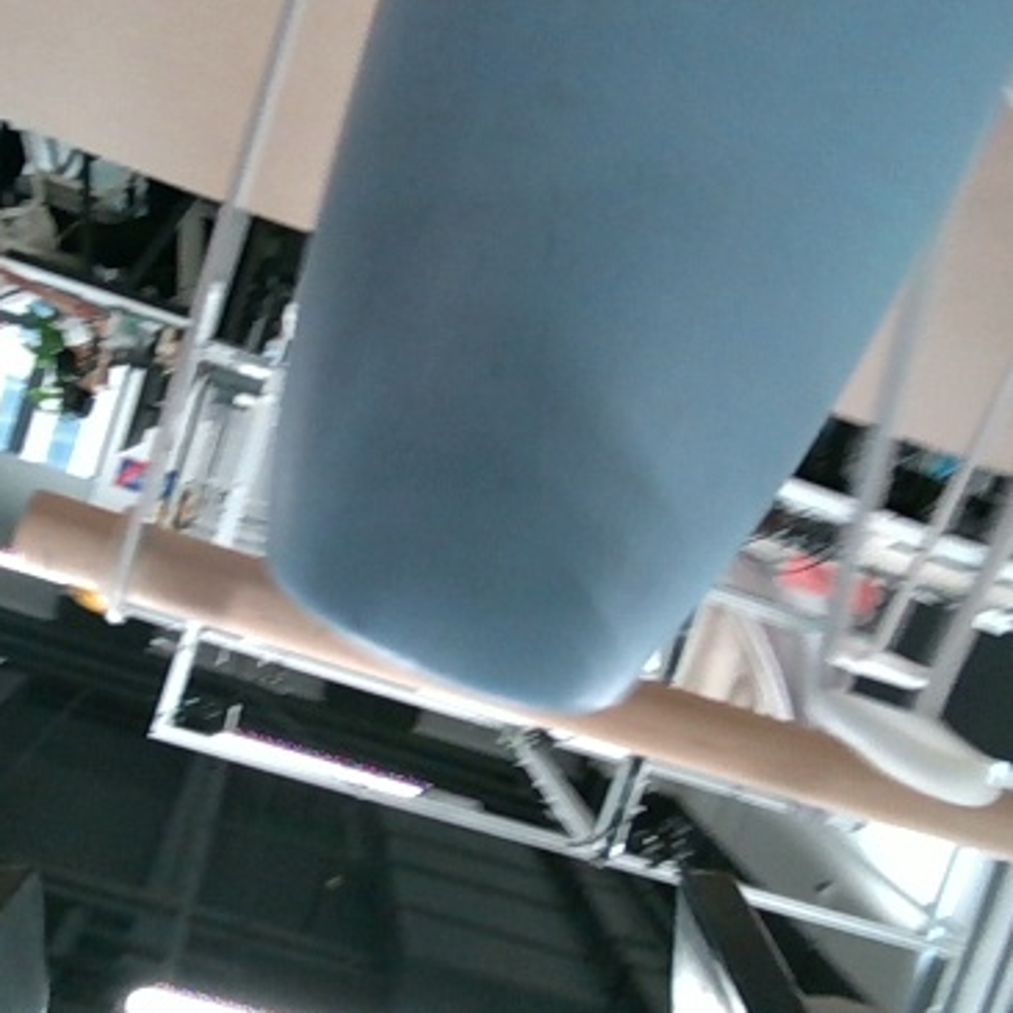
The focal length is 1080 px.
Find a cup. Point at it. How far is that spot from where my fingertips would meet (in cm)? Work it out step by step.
Where the fingertips would meet: at (359, 934), depth ≈ 16.4 cm
Cup: at (640, 269), depth ≈ 12.7 cm
Ahead = object depth - fingertip depth = 12.7 - 16.4 = -3.7 cm
Right of the fingertips ≈ 3.6 cm
Down from the fingertips ≈ -9.3 cm
Distance = √(ahead² + right² + down²) = √((-3.7)² + 3.6² + (-9.3)²) = 10.6 cm
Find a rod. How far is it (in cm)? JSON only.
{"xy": [779, 754], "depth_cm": 19.1}
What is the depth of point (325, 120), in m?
0.529
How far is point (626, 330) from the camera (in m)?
0.129
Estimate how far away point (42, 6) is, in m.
0.495
